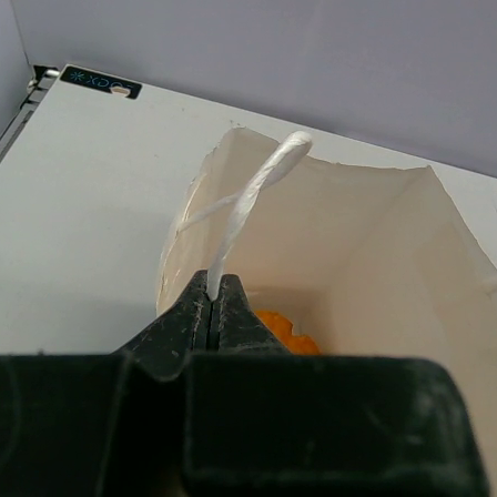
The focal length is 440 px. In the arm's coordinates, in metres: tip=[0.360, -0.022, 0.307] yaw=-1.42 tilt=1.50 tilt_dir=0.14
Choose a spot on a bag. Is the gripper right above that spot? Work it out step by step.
Bag: pixel (367, 255)
Going straight down, the gripper lands at: (164, 440)
Error right in the image: about 0.120 m
Error up in the image: about 0.091 m
Image right, in the arm's axes = (cos(yaw), sin(yaw)) = (cos(-1.42), sin(-1.42)) = (0.150, -0.989)
Image up, in the arm's axes = (-sin(yaw), cos(yaw)) = (0.989, 0.150)
Move = error right * image right + error up * image up = 0.120 * (0.150, -0.989) + 0.091 * (0.989, 0.150) = (0.108, -0.105) m
Goal = tip + move = (0.360, -0.022) + (0.108, -0.105) = (0.468, -0.127) m
Distance to move = sqrt(0.108^2 + (-0.105)^2) = 0.151 m
Lined up (within 0.02 m)? 0.151 >= 0.02, so no
